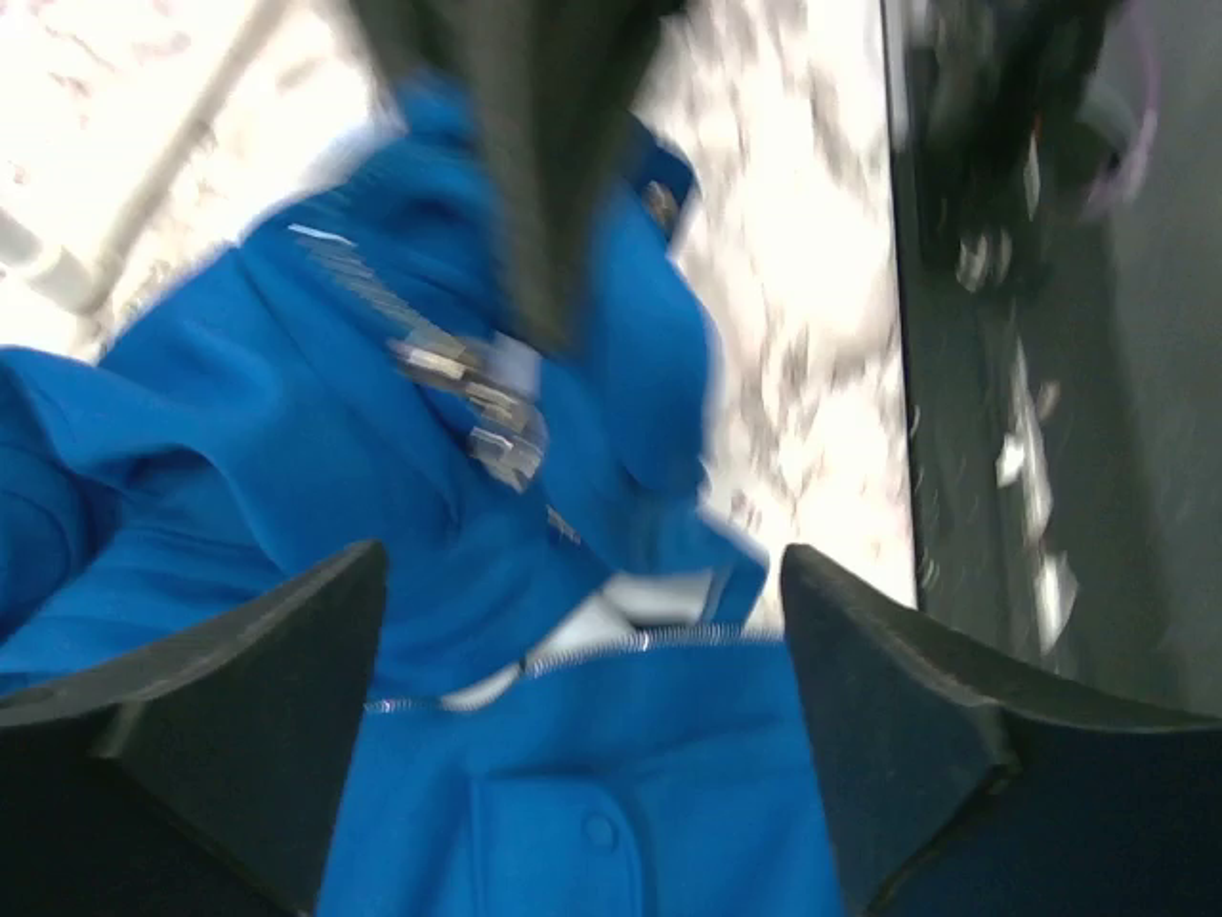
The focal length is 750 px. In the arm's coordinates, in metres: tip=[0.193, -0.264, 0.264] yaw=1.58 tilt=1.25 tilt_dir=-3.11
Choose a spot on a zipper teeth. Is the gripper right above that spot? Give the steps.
Zipper teeth: at (707, 635)
Spot straight below the gripper: (641, 675)
Error right in the picture: about 0.030 m
Error up in the picture: about 0.020 m
Picture right, in the arm's axes = (cos(yaw), sin(yaw)) = (cos(1.58), sin(1.58)) = (-0.009, 1.000)
Picture up, in the arm's axes = (-sin(yaw), cos(yaw)) = (-1.000, -0.009)
Move = error right * picture right + error up * picture up = 0.030 * (-0.009, 1.000) + 0.020 * (-1.000, -0.009) = (-0.020, 0.030) m
New position = tip + move = (0.193, -0.264) + (-0.020, 0.030) = (0.173, -0.234) m
Length of the move = sqrt((-0.020)^2 + 0.030^2) = 0.036 m
Lined up (within 0.02 m)? 0.036 >= 0.02, so no
